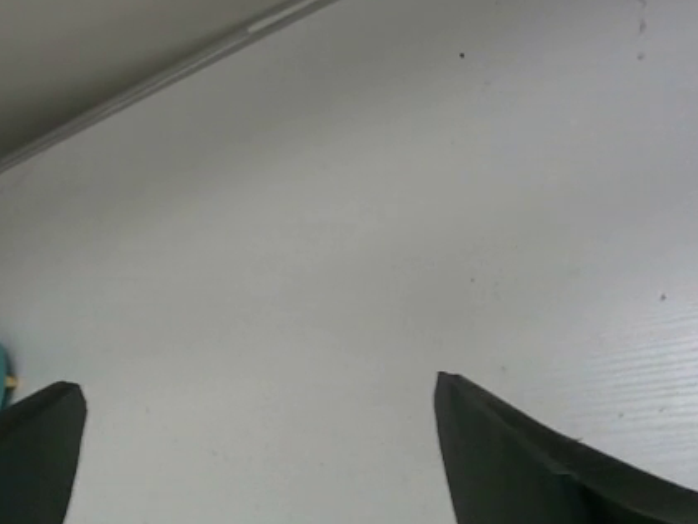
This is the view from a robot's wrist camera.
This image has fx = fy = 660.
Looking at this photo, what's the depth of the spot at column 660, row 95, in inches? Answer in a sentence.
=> The spot at column 660, row 95 appears at a camera distance of 15.6 inches.
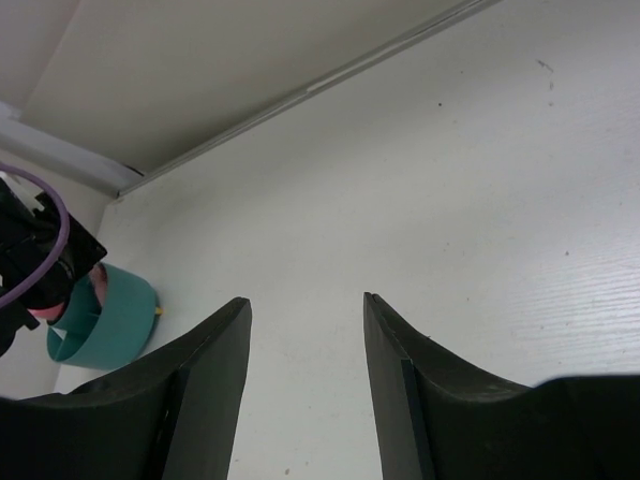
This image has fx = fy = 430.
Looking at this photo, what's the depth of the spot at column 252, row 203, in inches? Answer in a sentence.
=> The spot at column 252, row 203 appears at a camera distance of 23.9 inches.
